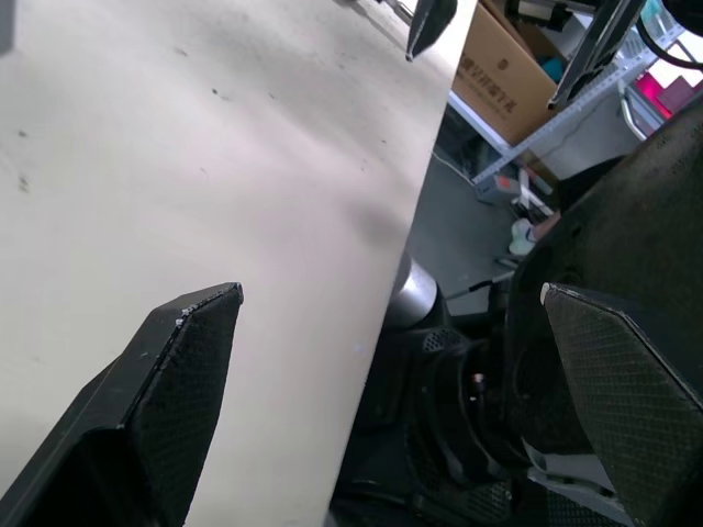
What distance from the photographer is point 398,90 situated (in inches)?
13.33

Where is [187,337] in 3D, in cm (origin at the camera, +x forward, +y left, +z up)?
(7.3, 2.8, -1.3)

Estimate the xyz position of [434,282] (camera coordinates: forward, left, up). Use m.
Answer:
(0.418, -0.079, -0.020)

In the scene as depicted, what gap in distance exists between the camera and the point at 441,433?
281 mm

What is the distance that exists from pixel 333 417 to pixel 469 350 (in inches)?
5.87

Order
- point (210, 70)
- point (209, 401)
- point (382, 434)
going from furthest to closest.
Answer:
point (382, 434) → point (210, 70) → point (209, 401)

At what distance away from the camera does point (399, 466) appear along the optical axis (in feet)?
0.928

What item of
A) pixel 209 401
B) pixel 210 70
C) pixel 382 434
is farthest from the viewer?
pixel 382 434

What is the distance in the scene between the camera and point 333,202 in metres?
0.241

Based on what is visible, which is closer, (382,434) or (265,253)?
(265,253)

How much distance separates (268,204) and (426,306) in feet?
0.745

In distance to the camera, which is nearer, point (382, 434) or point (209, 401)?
point (209, 401)

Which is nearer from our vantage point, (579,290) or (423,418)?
(579,290)

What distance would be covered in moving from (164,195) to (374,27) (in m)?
0.262

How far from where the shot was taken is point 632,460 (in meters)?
0.070

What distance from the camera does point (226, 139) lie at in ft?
0.714

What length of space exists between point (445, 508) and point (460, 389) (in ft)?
0.271

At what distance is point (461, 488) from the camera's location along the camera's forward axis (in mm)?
291

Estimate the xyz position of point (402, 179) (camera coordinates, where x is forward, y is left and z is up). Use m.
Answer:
(0.289, -0.033, 0.055)

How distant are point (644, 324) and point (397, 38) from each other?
0.366m

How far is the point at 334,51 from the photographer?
1.019ft

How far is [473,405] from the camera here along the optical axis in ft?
0.900

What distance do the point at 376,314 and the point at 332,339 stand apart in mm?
32
